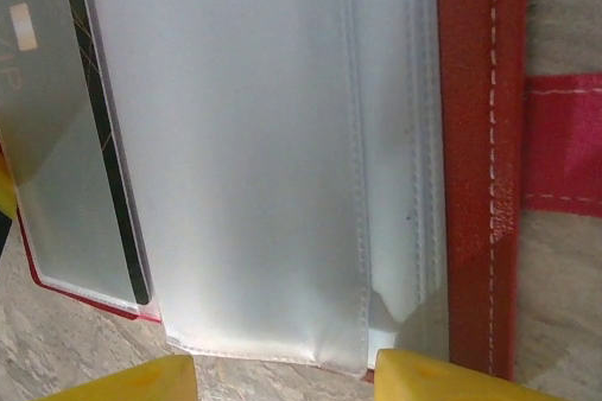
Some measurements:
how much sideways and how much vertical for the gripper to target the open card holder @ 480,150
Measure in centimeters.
3.2 to the right and 4.6 up
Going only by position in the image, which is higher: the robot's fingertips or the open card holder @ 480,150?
the open card holder @ 480,150
